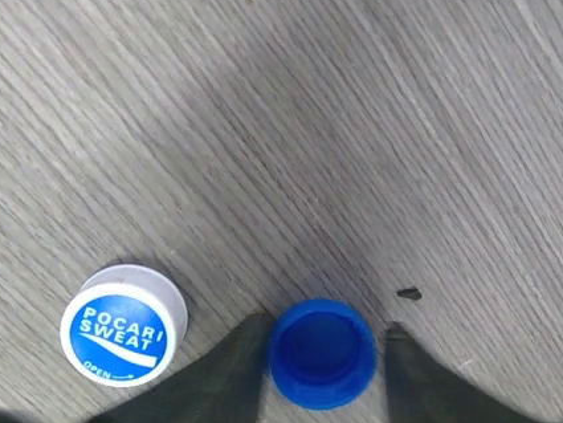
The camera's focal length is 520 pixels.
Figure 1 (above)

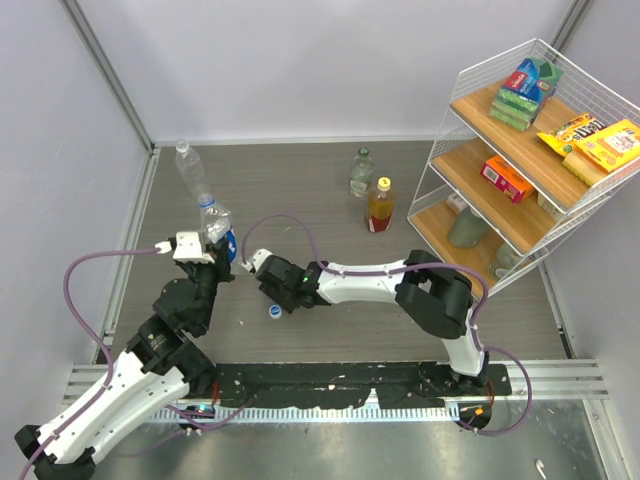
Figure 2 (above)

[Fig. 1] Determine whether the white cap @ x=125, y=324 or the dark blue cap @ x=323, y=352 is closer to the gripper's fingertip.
dark blue cap

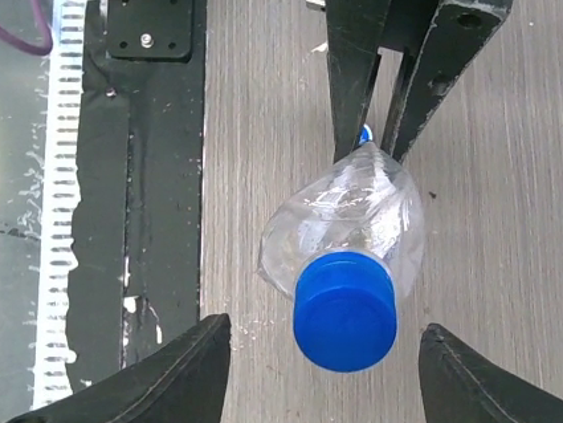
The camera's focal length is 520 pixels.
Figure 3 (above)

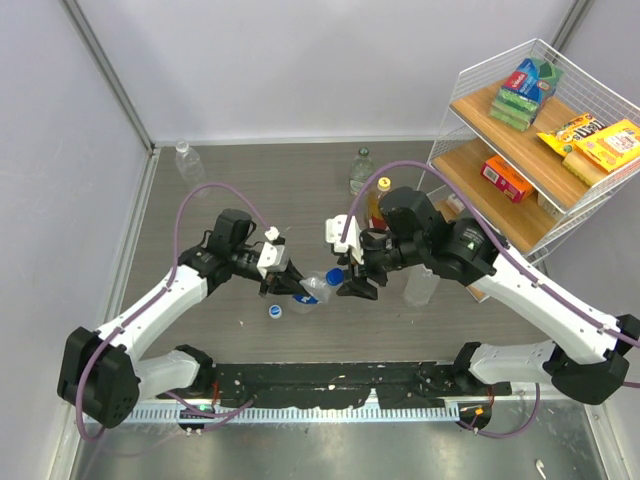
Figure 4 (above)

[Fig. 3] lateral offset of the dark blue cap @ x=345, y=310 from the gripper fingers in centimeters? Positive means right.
0.6

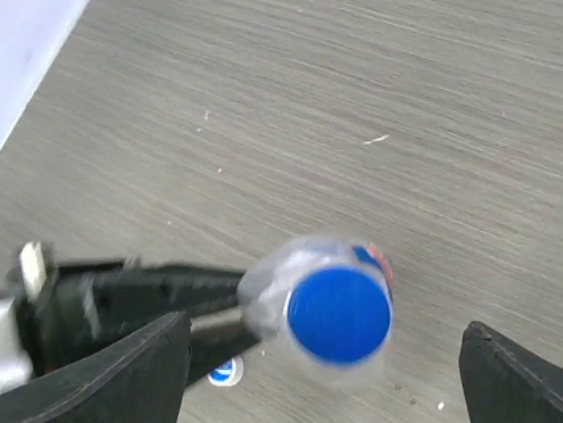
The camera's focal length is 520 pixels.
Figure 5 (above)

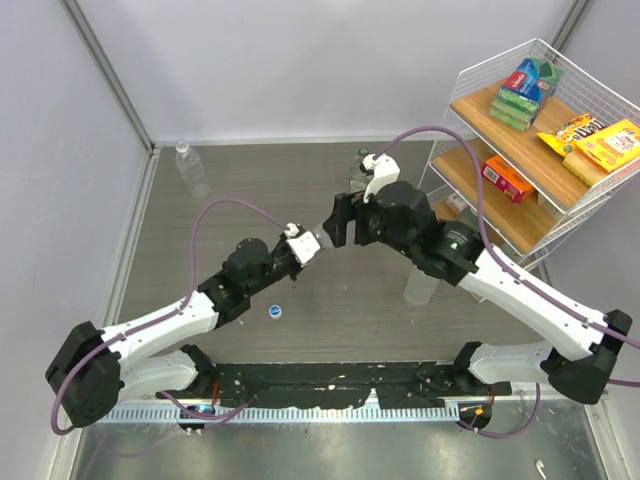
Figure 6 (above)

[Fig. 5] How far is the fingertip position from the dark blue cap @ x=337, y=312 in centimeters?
0.7

